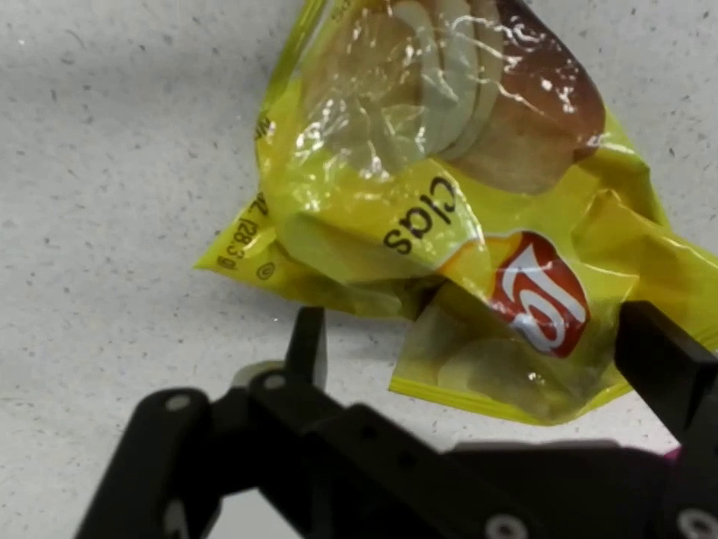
The surface at (x=262, y=92) has a depth from the camera of 6.5 inches.
The estimated depth of the surface at (x=134, y=340) from the camera is 8.7 inches.
The surface at (x=487, y=46) lies at roughly 5.1 inches from the camera.
